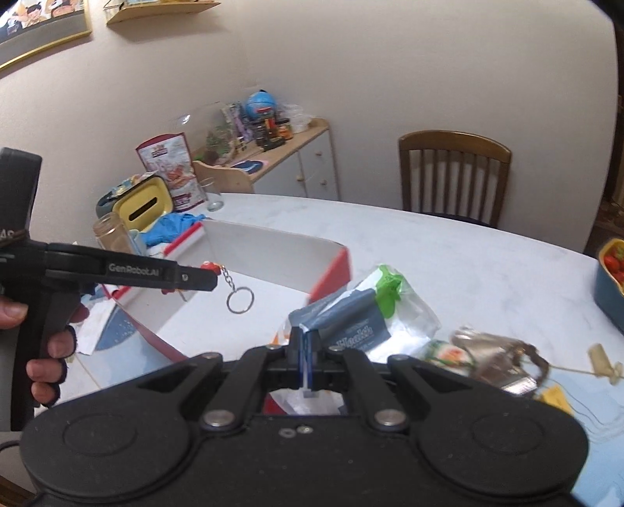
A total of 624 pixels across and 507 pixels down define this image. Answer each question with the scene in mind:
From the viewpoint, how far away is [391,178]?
1.211 m

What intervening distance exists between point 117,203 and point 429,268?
2.309 ft

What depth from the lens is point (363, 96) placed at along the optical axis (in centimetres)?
101.9

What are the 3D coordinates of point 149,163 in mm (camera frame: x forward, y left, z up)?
(705, 445, 292)

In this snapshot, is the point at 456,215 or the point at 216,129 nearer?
the point at 216,129

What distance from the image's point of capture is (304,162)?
3.426 ft

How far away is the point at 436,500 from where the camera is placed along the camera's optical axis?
3.2 centimetres

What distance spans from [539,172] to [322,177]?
0.940m

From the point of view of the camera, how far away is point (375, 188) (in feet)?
4.219

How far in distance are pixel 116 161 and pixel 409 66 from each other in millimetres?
1073

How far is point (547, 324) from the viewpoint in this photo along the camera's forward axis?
1.025 feet

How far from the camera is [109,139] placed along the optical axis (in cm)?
66.7

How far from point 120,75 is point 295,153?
0.679 metres

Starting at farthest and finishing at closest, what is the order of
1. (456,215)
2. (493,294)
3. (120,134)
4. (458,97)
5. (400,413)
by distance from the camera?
(456,215)
(458,97)
(120,134)
(493,294)
(400,413)

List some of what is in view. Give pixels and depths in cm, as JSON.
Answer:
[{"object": "box", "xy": [273, 249], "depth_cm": 43.3}]

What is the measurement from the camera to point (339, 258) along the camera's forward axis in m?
0.341

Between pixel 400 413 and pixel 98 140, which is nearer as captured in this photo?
pixel 400 413

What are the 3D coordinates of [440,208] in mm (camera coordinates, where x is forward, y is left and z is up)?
(1130, -571, 250)
